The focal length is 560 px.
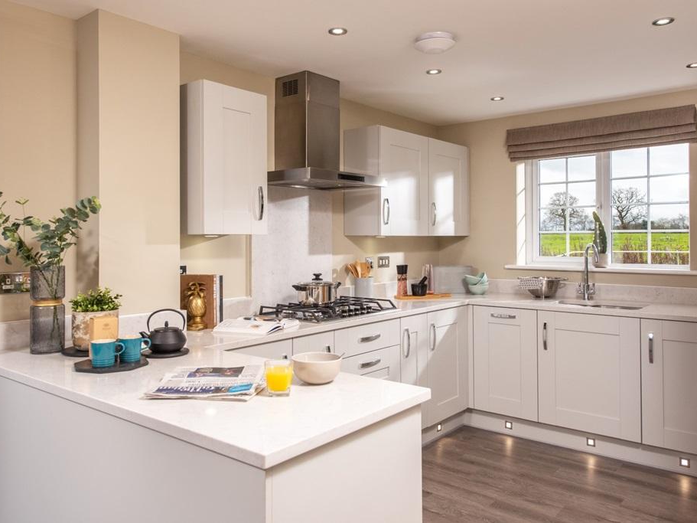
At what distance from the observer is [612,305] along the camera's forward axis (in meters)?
3.95

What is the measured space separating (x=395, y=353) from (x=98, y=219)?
192 centimetres

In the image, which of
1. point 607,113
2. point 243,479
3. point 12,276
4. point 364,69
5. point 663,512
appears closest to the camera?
point 243,479

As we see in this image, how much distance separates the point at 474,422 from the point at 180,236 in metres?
2.61

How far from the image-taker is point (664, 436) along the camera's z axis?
339 cm

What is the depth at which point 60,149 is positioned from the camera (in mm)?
2576

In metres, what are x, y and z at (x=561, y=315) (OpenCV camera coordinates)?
(1.44, 0.37, 3.80)

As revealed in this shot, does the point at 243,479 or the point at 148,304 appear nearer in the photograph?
the point at 243,479

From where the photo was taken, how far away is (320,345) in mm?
2994

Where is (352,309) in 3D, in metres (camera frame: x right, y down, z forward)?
(0.02, 0.29, 3.34)

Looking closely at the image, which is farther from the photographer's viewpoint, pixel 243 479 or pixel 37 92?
pixel 37 92

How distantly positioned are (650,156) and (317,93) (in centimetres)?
253

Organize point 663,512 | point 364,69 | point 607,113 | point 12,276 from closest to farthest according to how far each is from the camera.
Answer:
point 12,276, point 663,512, point 364,69, point 607,113

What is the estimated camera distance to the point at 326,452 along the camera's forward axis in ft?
4.51

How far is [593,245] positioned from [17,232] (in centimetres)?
378

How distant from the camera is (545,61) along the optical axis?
3289mm

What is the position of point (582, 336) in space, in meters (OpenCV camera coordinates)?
(1.55, 0.50, 3.71)

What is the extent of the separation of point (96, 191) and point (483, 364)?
290 cm

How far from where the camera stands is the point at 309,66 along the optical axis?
11.0ft

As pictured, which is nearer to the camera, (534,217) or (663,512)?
(663,512)

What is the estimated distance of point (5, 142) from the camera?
7.85 feet

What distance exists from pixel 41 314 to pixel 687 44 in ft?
11.3

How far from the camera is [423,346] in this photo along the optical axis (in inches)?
149
